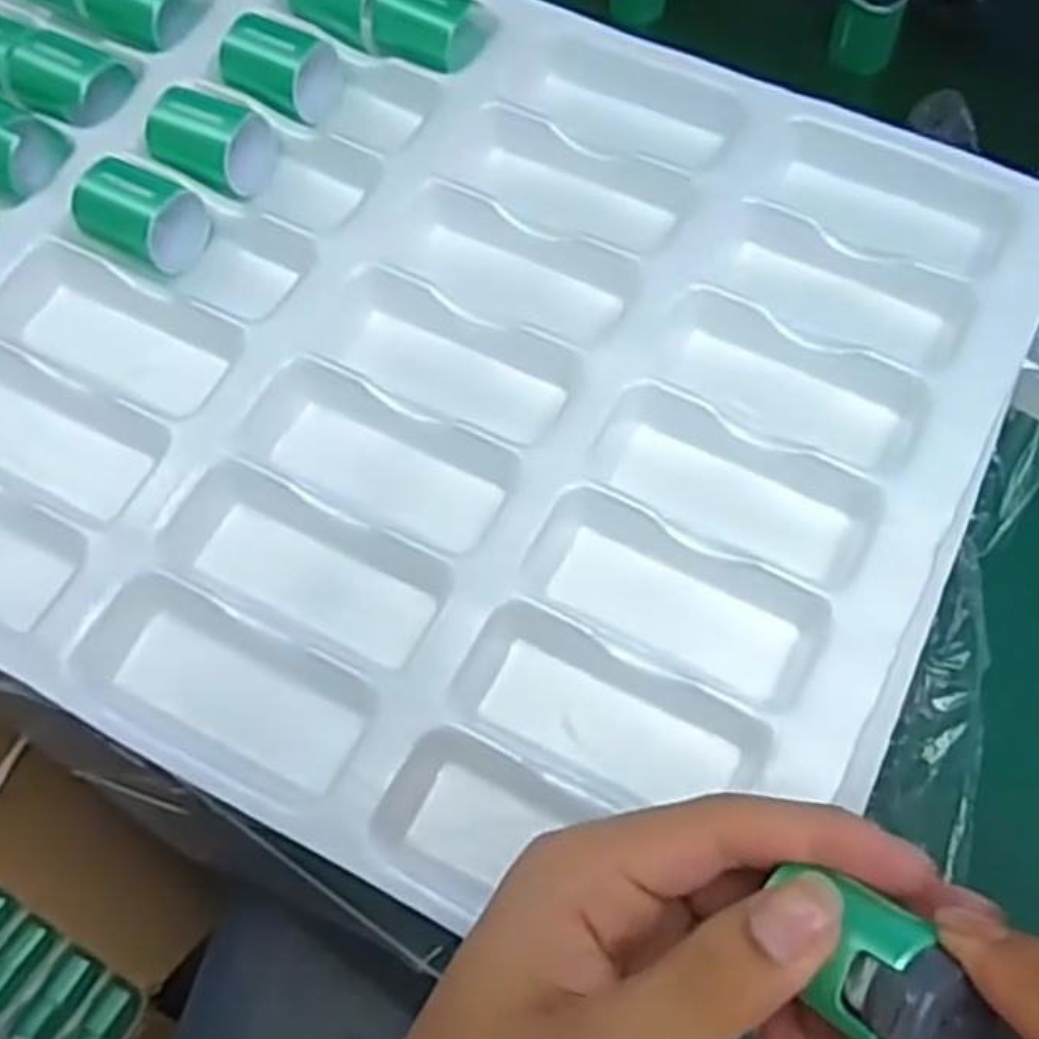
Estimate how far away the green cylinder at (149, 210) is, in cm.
38.0
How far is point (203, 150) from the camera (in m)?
0.382
